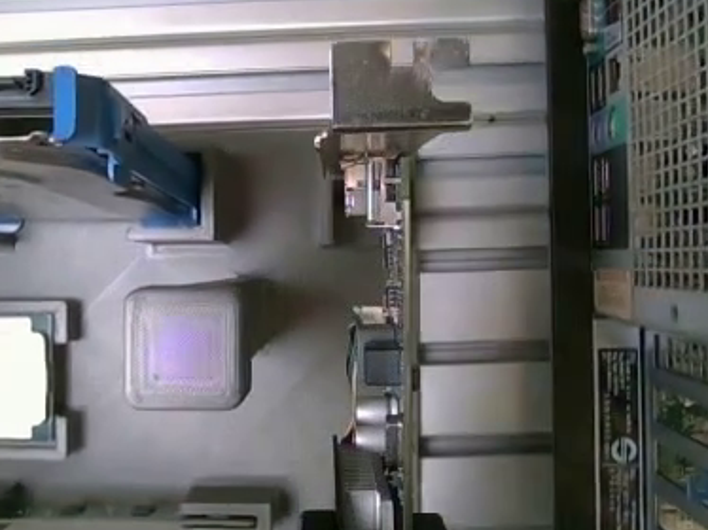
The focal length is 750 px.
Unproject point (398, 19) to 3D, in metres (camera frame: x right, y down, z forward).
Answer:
(0.018, -0.102, 0.310)

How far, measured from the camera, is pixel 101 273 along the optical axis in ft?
0.99

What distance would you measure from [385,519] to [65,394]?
21.5 cm

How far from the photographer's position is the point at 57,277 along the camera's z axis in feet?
0.99

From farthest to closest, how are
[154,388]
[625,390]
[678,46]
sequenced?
[625,390]
[678,46]
[154,388]

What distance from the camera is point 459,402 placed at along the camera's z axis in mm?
310

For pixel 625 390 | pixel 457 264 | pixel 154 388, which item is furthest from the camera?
pixel 457 264

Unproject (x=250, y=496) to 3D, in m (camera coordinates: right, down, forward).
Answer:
(-0.040, 0.090, 0.290)

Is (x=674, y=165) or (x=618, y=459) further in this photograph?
(x=618, y=459)

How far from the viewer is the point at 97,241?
30.1cm

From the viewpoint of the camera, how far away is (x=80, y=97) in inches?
5.81

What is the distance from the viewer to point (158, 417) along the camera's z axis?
0.30 m

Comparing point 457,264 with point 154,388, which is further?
point 457,264

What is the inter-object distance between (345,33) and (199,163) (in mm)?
90

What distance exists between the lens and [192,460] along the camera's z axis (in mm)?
301

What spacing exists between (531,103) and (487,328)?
0.310 ft

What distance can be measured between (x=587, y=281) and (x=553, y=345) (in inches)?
1.10

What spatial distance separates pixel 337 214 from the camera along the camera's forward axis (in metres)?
0.29

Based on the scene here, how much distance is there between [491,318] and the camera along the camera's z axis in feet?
1.02

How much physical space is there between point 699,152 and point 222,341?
0.451 feet

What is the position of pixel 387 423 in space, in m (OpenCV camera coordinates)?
(0.006, 0.028, 0.135)

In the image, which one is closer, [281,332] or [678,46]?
[678,46]

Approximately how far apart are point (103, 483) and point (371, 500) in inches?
8.16
